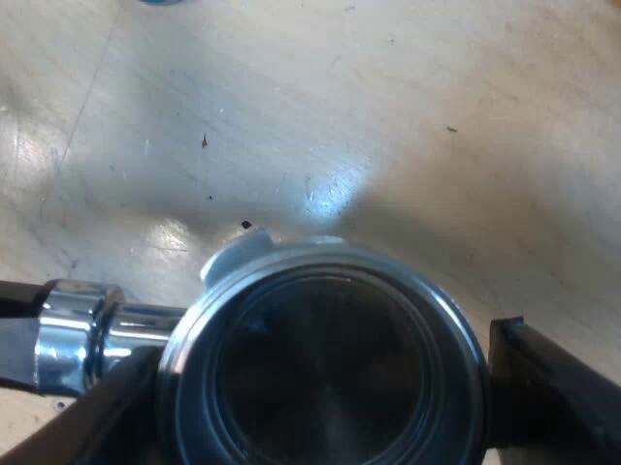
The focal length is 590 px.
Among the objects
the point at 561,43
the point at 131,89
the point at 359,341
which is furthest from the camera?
the point at 131,89

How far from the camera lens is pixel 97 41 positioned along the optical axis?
254 millimetres

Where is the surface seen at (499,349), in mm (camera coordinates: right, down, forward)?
(34, 20, 112)

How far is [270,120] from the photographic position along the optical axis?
0.815 feet

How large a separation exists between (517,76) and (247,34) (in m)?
0.109

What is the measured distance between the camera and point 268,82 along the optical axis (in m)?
0.247

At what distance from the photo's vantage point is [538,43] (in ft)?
0.757

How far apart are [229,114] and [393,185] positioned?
0.247 ft

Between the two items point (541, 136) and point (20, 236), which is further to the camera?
point (20, 236)

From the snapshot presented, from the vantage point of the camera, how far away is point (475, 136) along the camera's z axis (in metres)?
0.238

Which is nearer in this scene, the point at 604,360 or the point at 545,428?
the point at 545,428

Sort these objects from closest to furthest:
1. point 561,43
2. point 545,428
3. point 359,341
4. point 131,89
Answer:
point 545,428, point 359,341, point 561,43, point 131,89

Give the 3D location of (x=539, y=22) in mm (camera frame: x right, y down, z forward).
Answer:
(85, -85, 230)

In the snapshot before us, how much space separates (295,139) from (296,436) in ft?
0.490

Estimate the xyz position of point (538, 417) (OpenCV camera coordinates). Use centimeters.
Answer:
(3.4, 2.7, 9.4)

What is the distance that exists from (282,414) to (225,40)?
174 millimetres

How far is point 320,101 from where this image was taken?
0.245 metres

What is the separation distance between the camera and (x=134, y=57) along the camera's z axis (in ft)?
0.830

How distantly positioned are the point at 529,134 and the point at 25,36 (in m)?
0.216

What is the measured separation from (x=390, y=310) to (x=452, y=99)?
0.138 m

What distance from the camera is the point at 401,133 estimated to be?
24.2cm

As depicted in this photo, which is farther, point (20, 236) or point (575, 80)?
point (20, 236)

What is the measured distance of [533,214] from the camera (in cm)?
23.9
